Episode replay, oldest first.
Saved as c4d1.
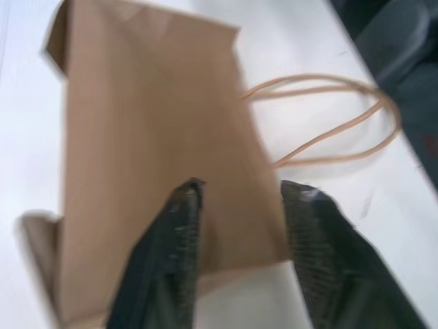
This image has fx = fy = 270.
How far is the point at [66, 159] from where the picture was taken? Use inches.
Approximately 4.2in.
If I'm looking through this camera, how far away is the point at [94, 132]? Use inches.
Looks like 4.7in.
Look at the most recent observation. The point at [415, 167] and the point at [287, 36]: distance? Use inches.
The distance is about 5.9in.
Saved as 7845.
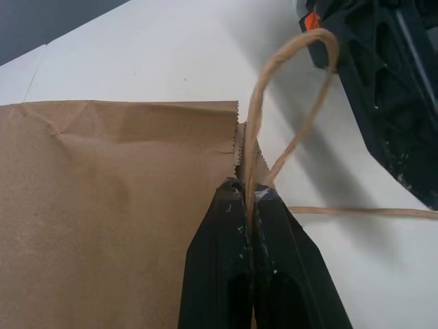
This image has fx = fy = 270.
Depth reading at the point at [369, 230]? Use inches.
About 5.8in from the camera.
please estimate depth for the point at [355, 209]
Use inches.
Looks like 6.2in.
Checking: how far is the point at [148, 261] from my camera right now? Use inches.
Looks like 3.8in.
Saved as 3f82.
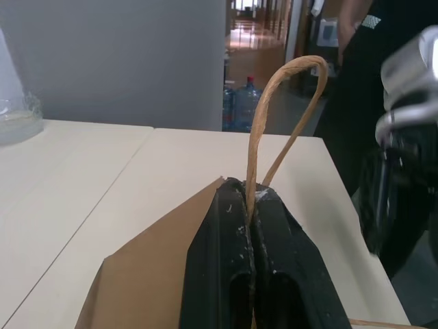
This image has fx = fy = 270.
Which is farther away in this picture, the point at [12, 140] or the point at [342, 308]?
It's the point at [12, 140].
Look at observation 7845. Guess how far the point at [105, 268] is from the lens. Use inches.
3.9in.
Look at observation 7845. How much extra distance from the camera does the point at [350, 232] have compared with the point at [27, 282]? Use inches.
Around 2.0in deeper.
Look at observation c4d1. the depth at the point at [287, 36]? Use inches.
Close to 9.5in.
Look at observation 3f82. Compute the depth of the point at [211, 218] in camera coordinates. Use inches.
I'd say 2.8in.
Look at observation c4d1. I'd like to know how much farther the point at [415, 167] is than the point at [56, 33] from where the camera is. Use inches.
1.8in.
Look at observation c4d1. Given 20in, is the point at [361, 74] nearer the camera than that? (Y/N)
Y
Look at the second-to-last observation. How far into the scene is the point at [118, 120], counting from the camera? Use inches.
The point at [118, 120] sits about 5.0in away.
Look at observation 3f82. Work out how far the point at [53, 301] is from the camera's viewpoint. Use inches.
Roughly 10.9in from the viewpoint.
